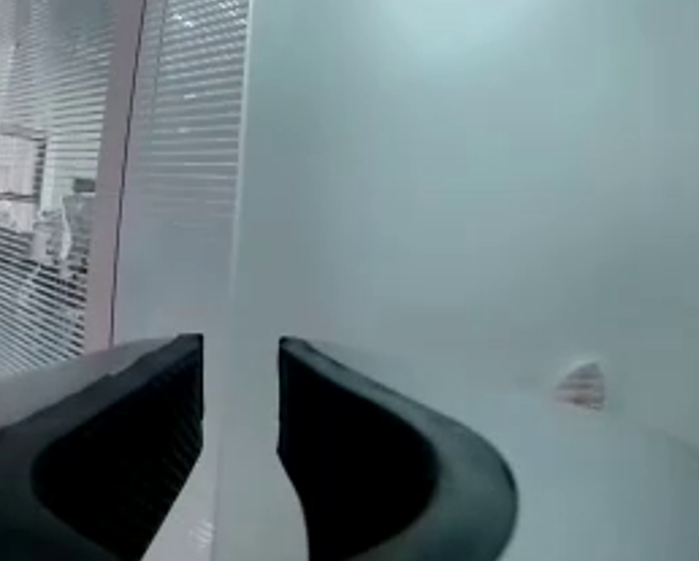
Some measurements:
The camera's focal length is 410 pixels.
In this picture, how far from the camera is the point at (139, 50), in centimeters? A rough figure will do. The depth is 67 cm.
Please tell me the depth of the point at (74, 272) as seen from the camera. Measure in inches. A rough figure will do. Approximately 32 in.
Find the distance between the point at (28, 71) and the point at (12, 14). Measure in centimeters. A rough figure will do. About 30 cm apart.
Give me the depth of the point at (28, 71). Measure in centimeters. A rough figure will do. Around 80 cm.
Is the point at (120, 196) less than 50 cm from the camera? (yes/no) No.
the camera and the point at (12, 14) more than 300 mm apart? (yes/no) Yes.
